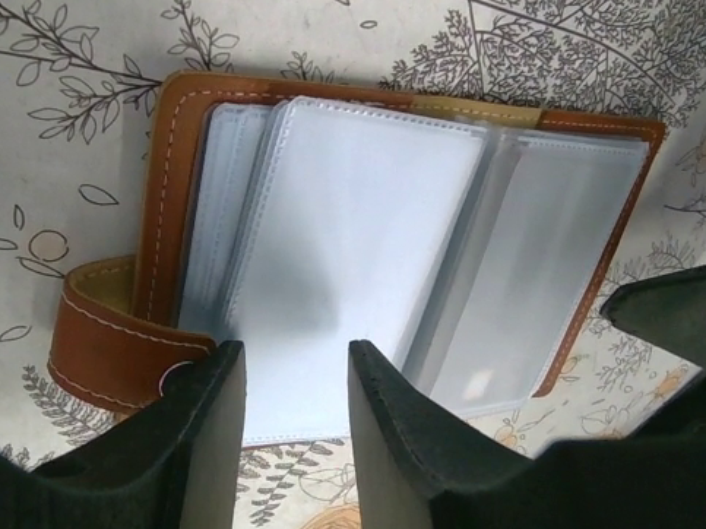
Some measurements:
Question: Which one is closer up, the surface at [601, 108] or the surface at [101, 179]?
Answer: The surface at [101, 179].

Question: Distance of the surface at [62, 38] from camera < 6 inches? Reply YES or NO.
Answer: YES.

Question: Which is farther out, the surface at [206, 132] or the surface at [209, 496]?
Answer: The surface at [206, 132].

